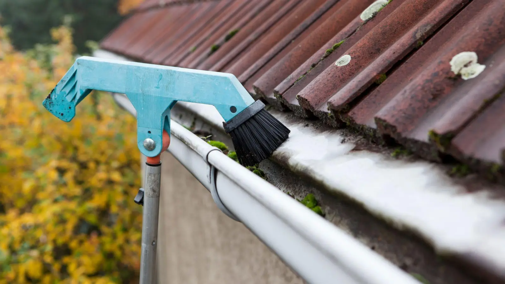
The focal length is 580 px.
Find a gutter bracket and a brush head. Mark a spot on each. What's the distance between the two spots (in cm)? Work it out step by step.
Gutter bracket: at (214, 187), depth: about 84.5 cm
Brush head: at (255, 134), depth: about 82.7 cm
Difference across the image: about 9.8 cm
Depth difference = 84.5 - 82.7 = 1.8 cm
Total distance = sqrt(difference across the image^2 + depth difference^2) = sqrt(9.8^2 + 1.8^2) = 10.0 cm
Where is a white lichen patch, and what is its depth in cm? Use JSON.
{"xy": [466, 65], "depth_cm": 67.9}
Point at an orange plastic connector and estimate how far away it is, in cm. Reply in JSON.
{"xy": [163, 149], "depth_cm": 90.1}
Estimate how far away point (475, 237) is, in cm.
55.2
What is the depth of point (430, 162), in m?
0.646
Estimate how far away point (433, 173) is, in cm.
63.1
